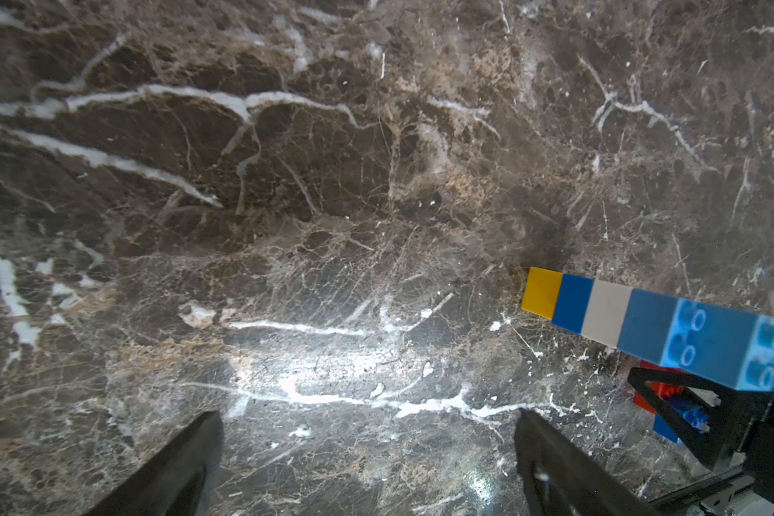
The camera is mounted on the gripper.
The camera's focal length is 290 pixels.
Query: Robot, how far forward along the approach axis is the blue block at (x=574, y=294) from your fingertips?
(A) 9.0cm
(B) 5.6cm
(C) 2.2cm
(D) 3.5cm
Result: A
Query: What is the lateral distance, with direction, from the gripper tips to the blue block at (x=574, y=294)?
(A) 12.7cm to the right
(B) 12.7cm to the left
Result: A
